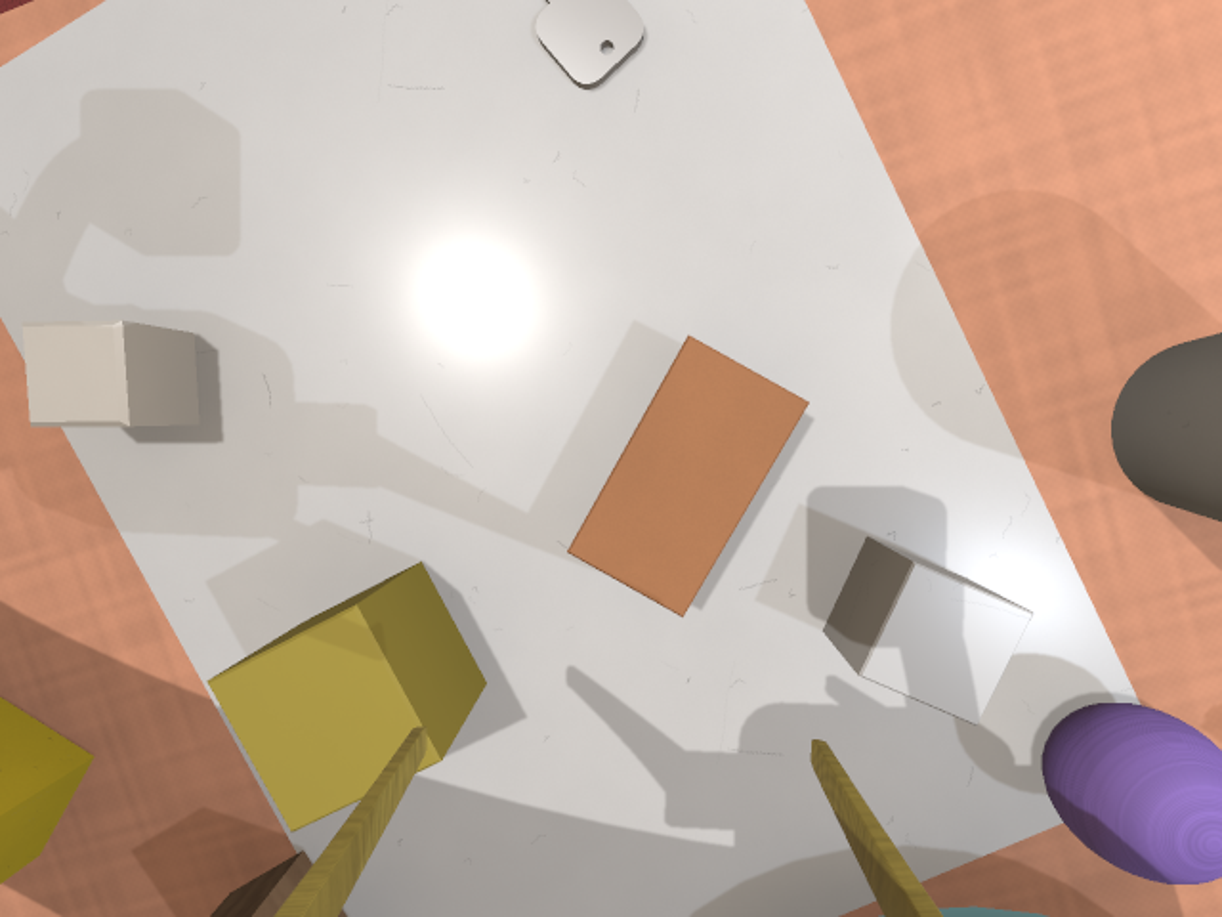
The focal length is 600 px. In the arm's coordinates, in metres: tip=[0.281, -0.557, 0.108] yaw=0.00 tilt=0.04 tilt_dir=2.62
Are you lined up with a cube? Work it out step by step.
Cube: pixel (925, 631)
Spot straight below the gripper: (627, 623)
Offset right in the image: about 0.075 m
Offset up in the image: about 0.013 m
Image right, in the arm's axes = (cos(yaw), sin(yaw)) = (cos(0.00), sin(0.00)) = (1.000, 0.000)
Image up, in the arm's axes = (-sin(yaw), cos(yaw)) = (0.000, 1.000)
Move = offset right * image right + offset up * image up = 0.075 * (1.000, 0.000) + 0.013 * (0.000, 1.000) = (0.075, 0.013) m
Goal = tip + move = (0.281, -0.557) + (0.075, 0.013) = (0.356, -0.544) m
Distance to move = sqrt(0.075^2 + 0.013^2) = 0.076 m
Lined up (within 0.02 m)? 0.076 >= 0.02, so no
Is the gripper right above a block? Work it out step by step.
Block: pixel (688, 476)
Spot straight below the gripper: (627, 623)
Offset right in the image: about 0.015 m
Offset up in the image: about 0.049 m
Image right, in the arm's axes = (cos(yaw), sin(yaw)) = (cos(0.00), sin(0.00)) = (1.000, 0.000)
Image up, in the arm's axes = (-sin(yaw), cos(yaw)) = (0.000, 1.000)
Move = offset right * image right + offset up * image up = 0.015 * (1.000, 0.000) + 0.049 * (0.000, 1.000) = (0.015, 0.049) m
Goal = tip + move = (0.281, -0.557) + (0.015, 0.049) = (0.296, -0.508) m
Distance to move = sqrt(0.015^2 + 0.049^2) = 0.051 m
Lined up (within 0.02 m)? 0.051 >= 0.02, so no
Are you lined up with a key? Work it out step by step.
Key: pixel (589, 35)
Spot straight below the gripper: (627, 623)
Offset right in the image: about -0.016 m
Offset up in the image: about 0.174 m
Image right, in the arm's axes = (cos(yaw), sin(yaw)) = (cos(0.00), sin(0.00)) = (1.000, 0.000)
Image up, in the arm's axes = (-sin(yaw), cos(yaw)) = (0.000, 1.000)
Move = offset right * image right + offset up * image up = -0.016 * (1.000, 0.000) + 0.174 * (0.000, 1.000) = (-0.016, 0.174) m
Goal = tip + move = (0.281, -0.557) + (-0.016, 0.174) = (0.265, -0.383) m
Distance to move = sqrt((-0.016)^2 + 0.174^2) = 0.175 m
Lined up (within 0.02 m)? 0.175 >= 0.02, so no
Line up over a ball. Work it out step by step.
Ball: pixel (1138, 791)
Spot straight below the gripper: (627, 623)
Offset right in the image: about 0.127 m
Offset up in the image: about -0.024 m
Image right, in the arm's axes = (cos(yaw), sin(yaw)) = (cos(0.00), sin(0.00)) = (1.000, 0.000)
Image up, in the arm's axes = (-sin(yaw), cos(yaw)) = (0.000, 1.000)
Move = offset right * image right + offset up * image up = 0.127 * (1.000, 0.000) + (-0.024) * (0.000, 1.000) = (0.127, -0.024) m
Goal = tip + move = (0.281, -0.557) + (0.127, -0.024) = (0.408, -0.581) m
Distance to move = sqrt(0.127^2 + (-0.024)^2) = 0.129 m
Lined up to begin with (within 0.02 m)? 0.129 >= 0.02, so no
